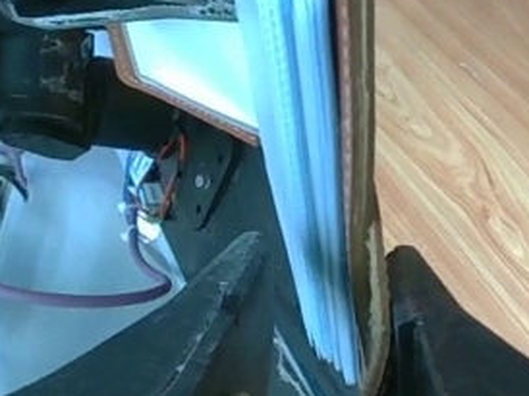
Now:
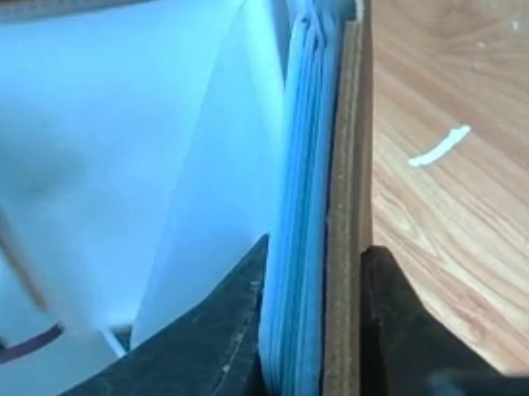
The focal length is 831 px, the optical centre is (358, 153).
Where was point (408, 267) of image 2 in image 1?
[511, 289]
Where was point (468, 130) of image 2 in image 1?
out of view
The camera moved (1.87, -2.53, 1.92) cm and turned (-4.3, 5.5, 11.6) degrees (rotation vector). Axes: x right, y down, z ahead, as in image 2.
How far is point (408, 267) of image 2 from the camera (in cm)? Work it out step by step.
Same point in image 1: (511, 289)
Lens distortion: small
With the camera's turn undone = (511, 289) rotated by (4.3, -5.5, -11.6) degrees = (447, 200)
Disparity in y = 200 - 267 = -67 px
Pixels from centre = 200 - 153 = 47 px
Depth = (focal length × move down - pixels from centre × move ahead) / disparity = (831 × (-2.53) - 47 × 1.92) / (-67) = (-2102.43 - 90.24) / (-67) = -2192.67 / (-67) = 32.7 cm
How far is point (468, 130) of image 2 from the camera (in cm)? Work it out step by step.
Same point in image 1: out of view, so can't triangulate
Depth ≈ 30.4 cm
